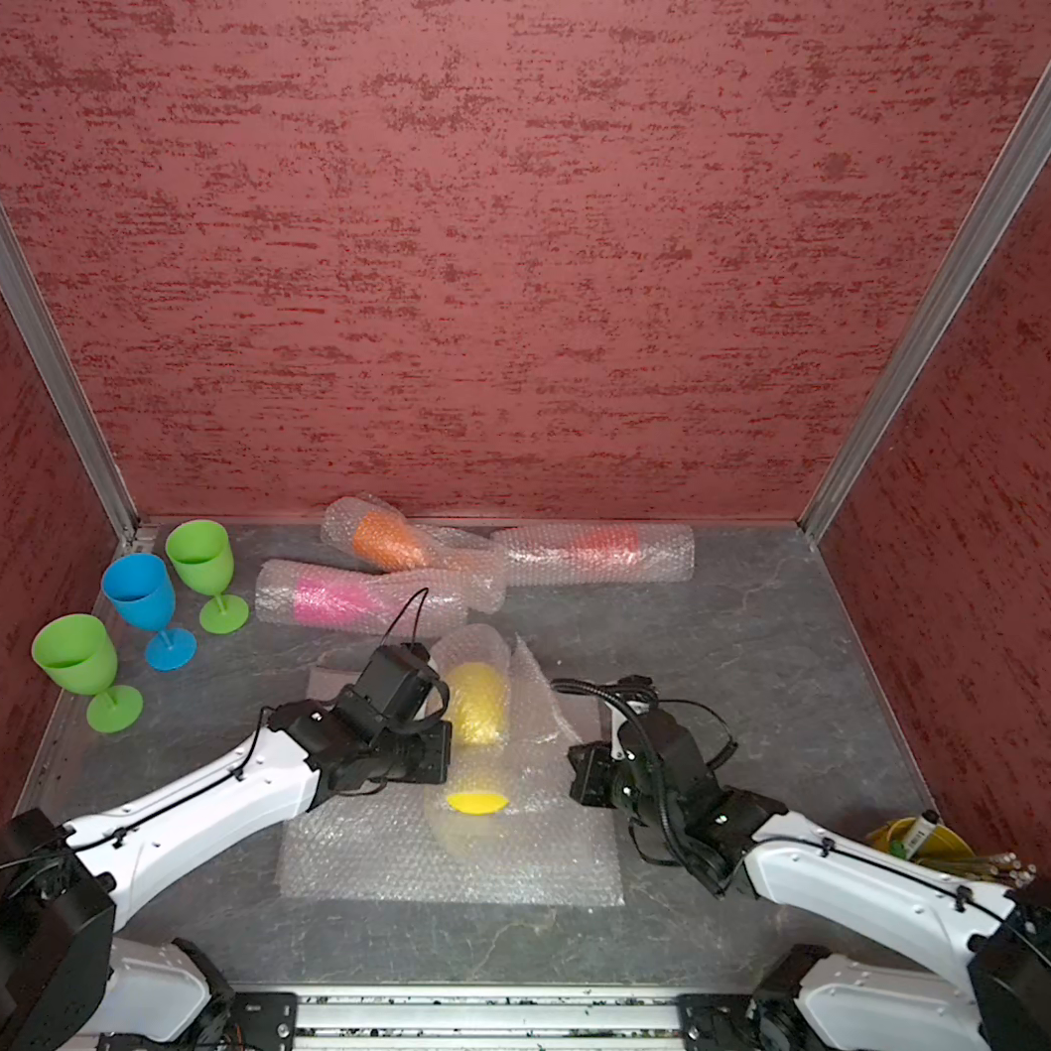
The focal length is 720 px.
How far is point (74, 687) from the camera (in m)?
0.892
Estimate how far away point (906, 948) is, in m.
0.501
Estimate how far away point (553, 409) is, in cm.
107.9
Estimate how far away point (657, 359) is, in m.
1.011
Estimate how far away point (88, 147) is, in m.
0.812
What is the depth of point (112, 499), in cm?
120.3
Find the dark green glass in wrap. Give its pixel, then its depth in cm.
(201, 552), 102.8 cm
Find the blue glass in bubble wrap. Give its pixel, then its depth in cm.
(142, 586), 97.4 cm
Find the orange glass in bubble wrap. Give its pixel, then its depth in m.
(371, 530), 1.110 m
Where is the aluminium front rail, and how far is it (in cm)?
(404, 1031), 76.8 cm
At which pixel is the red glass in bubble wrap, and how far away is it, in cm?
(527, 553), 108.9 cm
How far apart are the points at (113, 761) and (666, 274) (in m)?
0.968
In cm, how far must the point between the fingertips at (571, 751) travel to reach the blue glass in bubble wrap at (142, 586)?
60.7
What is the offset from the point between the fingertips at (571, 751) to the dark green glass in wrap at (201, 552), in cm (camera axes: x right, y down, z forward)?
-50.0, -25.1, 15.2
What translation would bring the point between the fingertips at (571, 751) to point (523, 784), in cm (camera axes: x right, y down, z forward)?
-6.2, 3.1, -3.2
